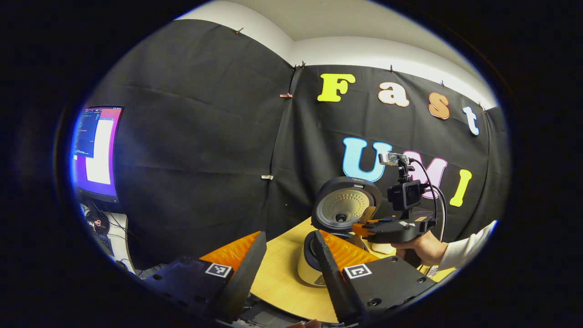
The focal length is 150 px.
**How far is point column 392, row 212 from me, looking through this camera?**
783 mm

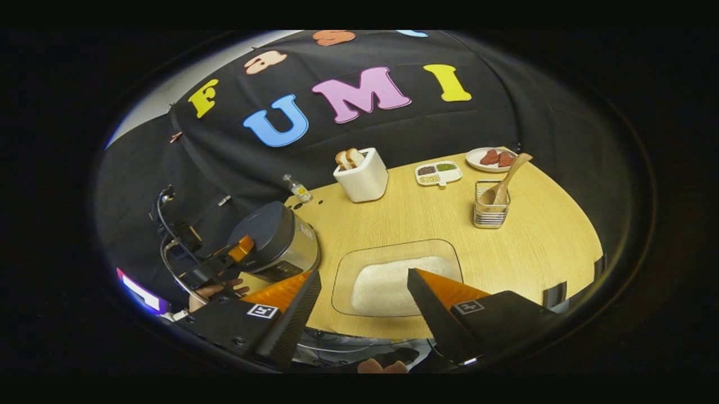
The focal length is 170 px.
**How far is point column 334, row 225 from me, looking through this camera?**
577 mm

